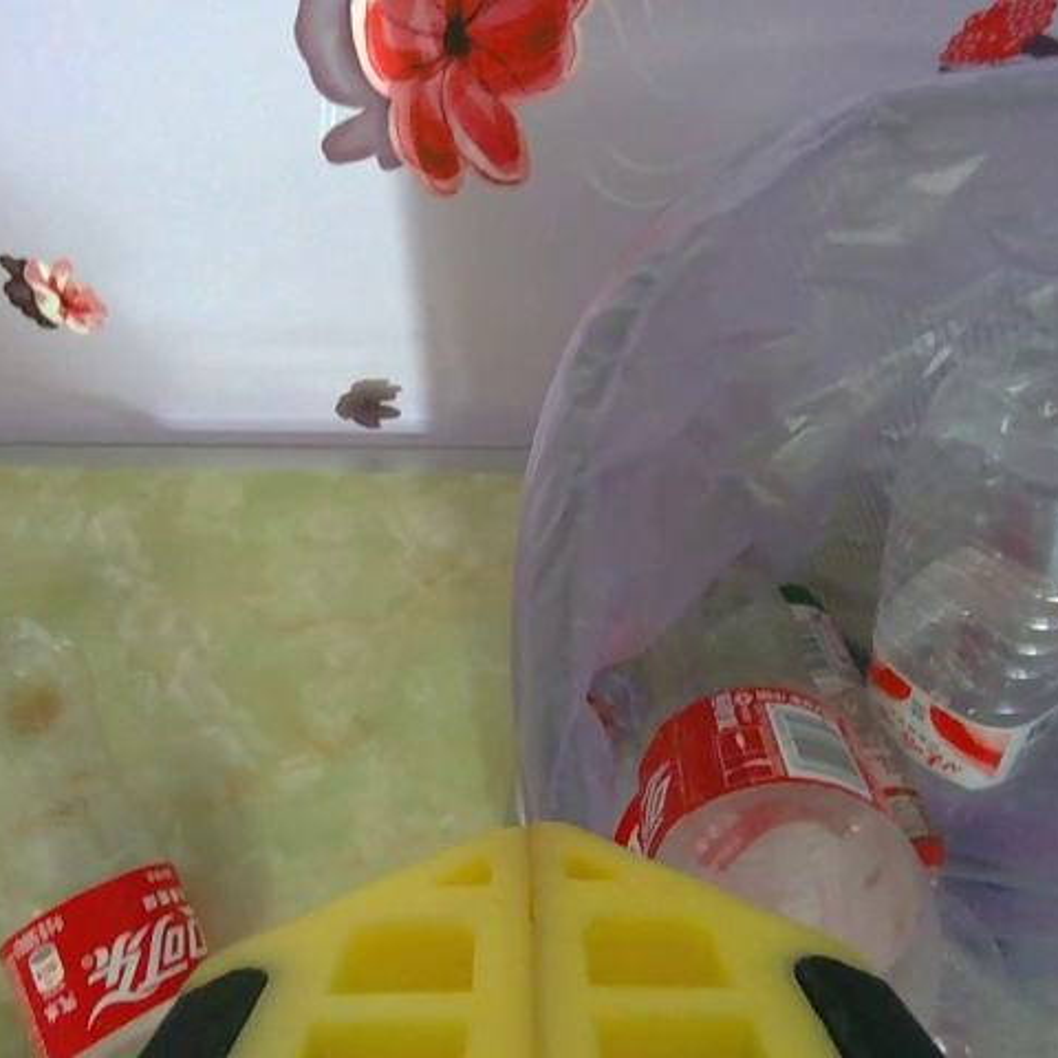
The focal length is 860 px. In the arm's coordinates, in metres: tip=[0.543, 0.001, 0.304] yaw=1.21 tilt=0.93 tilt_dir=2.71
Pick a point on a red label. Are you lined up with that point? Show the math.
Red label: pixel (113, 953)
Spot straight below the gripper: (460, 956)
Gap right in the image ≈ -0.116 m
Gap up in the image ≈ 0.000 m
Image right, in the arm's axes = (cos(yaw), sin(yaw)) = (cos(1.21), sin(1.21)) = (0.353, 0.936)
Image up, in the arm's axes = (-sin(yaw), cos(yaw)) = (-0.936, 0.353)
Move = gap right * image right + gap up * image up = -0.116 * (0.353, 0.936) + 0.000 * (-0.936, 0.353) = (-0.041, -0.109) m
New position = tip + move = (0.543, 0.001) + (-0.041, -0.109) = (0.502, -0.108) m
Distance to move = sqrt((-0.041)^2 + (-0.109)^2) = 0.116 m
Lined up (within 0.02 m)? 0.116 >= 0.02, so no
